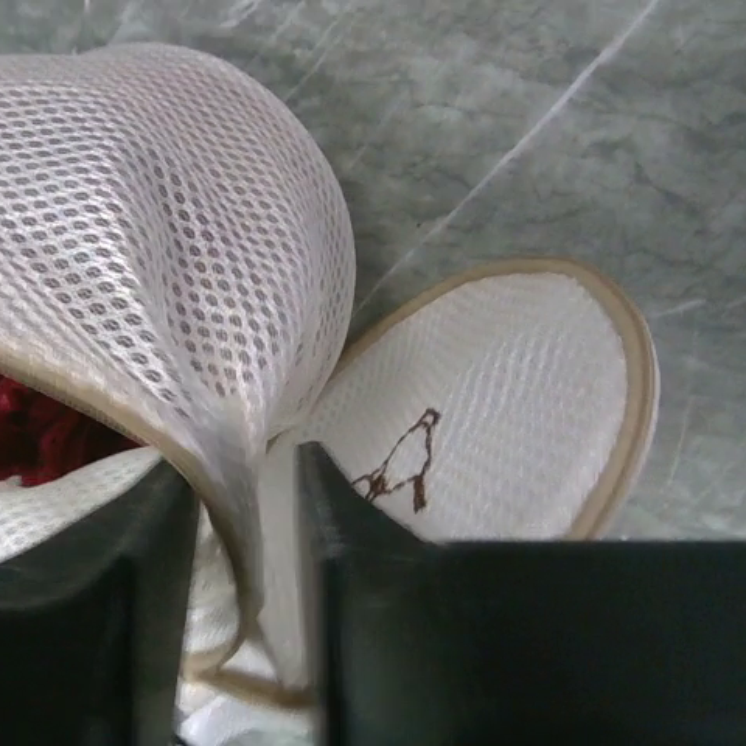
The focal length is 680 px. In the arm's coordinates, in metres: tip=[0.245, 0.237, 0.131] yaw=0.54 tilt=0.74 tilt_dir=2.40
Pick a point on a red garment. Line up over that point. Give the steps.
Red garment: pixel (24, 435)
Where the gripper would land: (250, 454)
Gap right in the image ≈ -0.084 m
Gap up in the image ≈ -0.010 m (as if seen from straight overhead; perspective puts the point's pixel above the landing spot)
Image right, in the arm's axes = (cos(yaw), sin(yaw)) = (cos(0.54), sin(0.54)) = (0.858, 0.514)
Image up, in the arm's axes = (-sin(yaw), cos(yaw)) = (-0.514, 0.858)
Move = gap right * image right + gap up * image up = -0.084 * (0.858, 0.514) + (-0.010) * (-0.514, 0.858) = (-0.067, -0.052) m
Goal = tip + move = (0.245, 0.237) + (-0.067, -0.052) = (0.178, 0.185) m
Distance to move = sqrt((-0.067)^2 + (-0.052)^2) = 0.085 m
Already lined up (within 0.02 m)? 0.085 >= 0.02, so no
